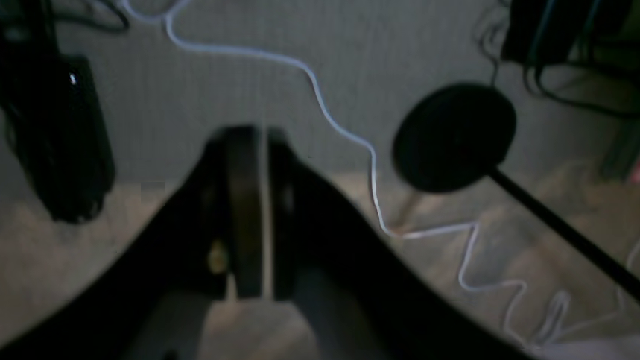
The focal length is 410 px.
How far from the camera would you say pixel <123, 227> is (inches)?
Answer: 25.3 inches
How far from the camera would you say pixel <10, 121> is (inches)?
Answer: 18.2 inches
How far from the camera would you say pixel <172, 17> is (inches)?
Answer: 19.4 inches
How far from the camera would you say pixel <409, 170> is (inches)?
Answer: 28.8 inches
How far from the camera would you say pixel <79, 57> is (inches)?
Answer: 18.8 inches
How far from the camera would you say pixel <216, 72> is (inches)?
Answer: 21.6 inches
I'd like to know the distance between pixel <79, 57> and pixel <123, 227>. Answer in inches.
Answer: 11.3 inches
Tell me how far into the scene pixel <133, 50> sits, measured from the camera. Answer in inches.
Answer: 19.7 inches
